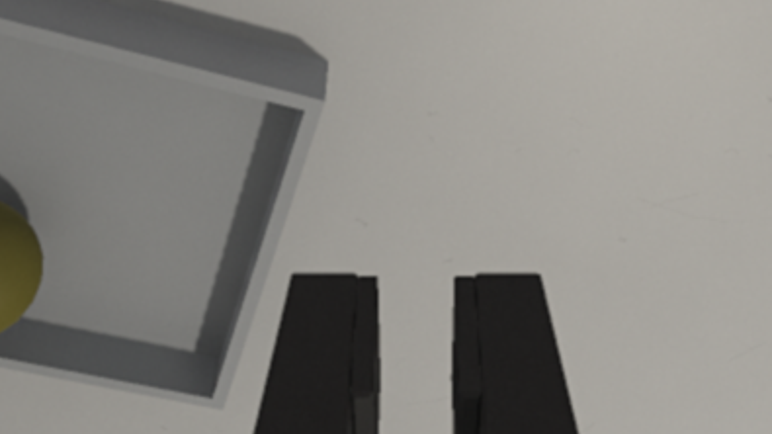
From the tips of the fingers, how far is it to the tray at pixel (45,145)?
1: 18.6 cm
2: 12.3 cm
1
On which side, left or right, of the fingers is the surface at (122,67)?
1: right
2: left
2
how far forward along the gripper's axis is the surface at (122,67) relative to the finger tips
1: 5.6 cm
2: 8.8 cm
3: 13.8 cm
3
